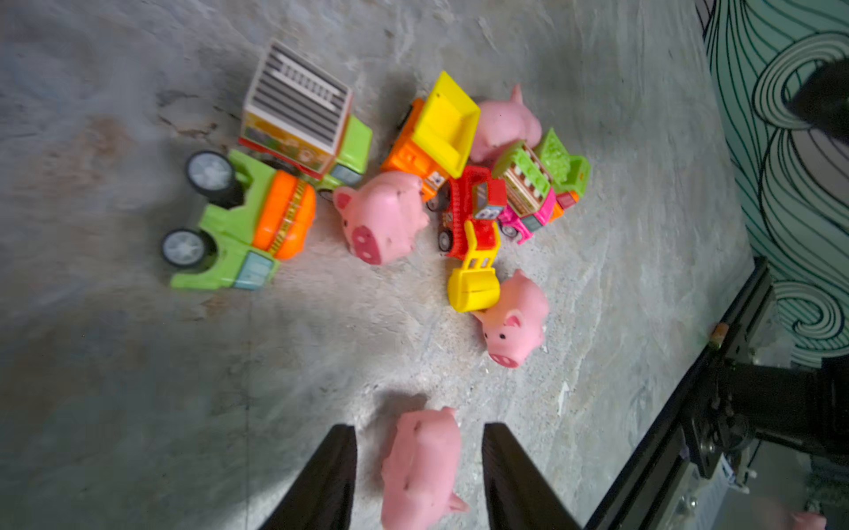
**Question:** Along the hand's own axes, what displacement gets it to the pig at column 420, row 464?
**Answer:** right by 1 mm, down by 33 mm, forward by 12 mm

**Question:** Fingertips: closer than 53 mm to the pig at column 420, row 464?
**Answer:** yep

